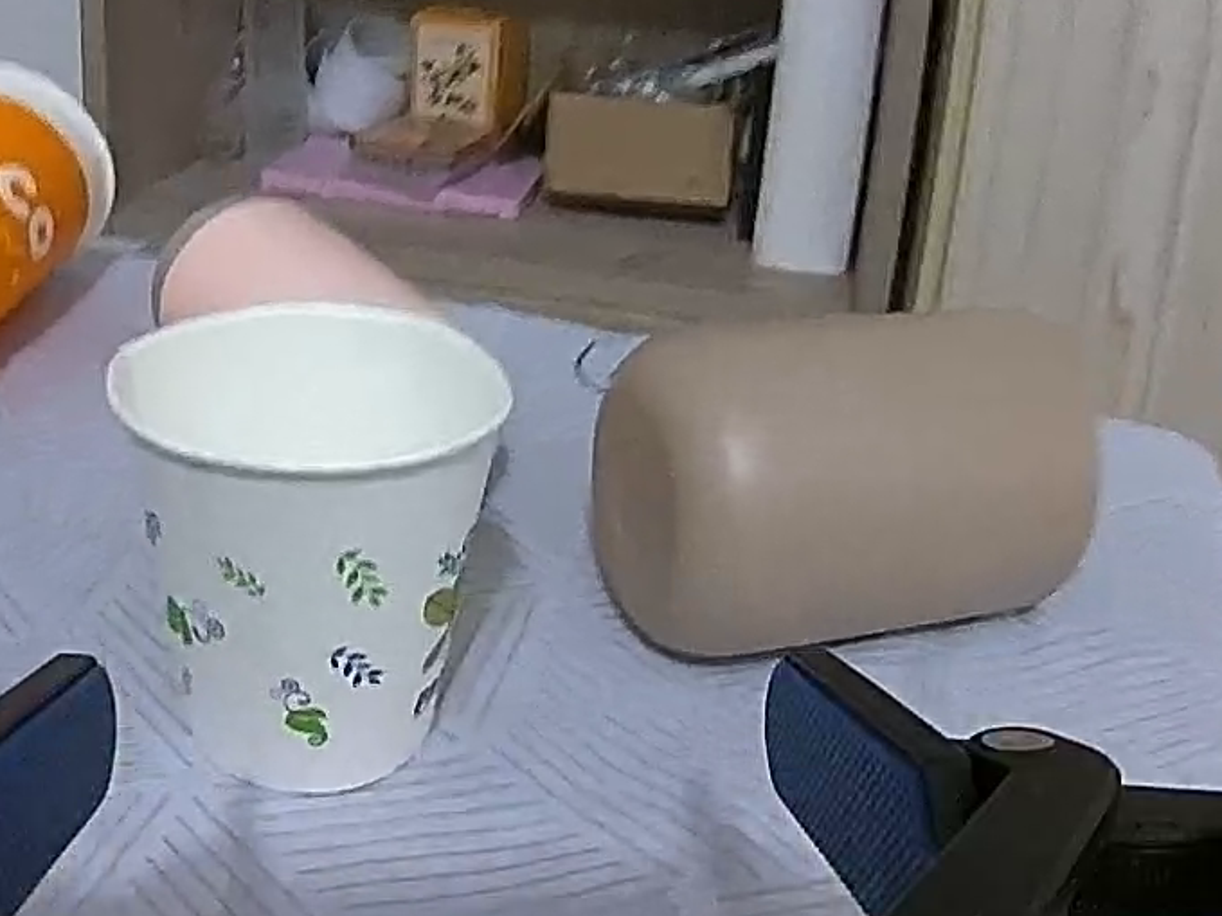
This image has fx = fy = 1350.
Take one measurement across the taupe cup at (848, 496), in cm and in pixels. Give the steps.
Physical size ≈ 7.2 cm
Edge pixels: (835, 316), (859, 641)
Size in pixels = √((859 − 835)² + (641 − 316)²) = 326 px
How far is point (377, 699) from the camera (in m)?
0.243
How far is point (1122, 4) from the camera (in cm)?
53.8
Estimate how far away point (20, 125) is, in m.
0.424
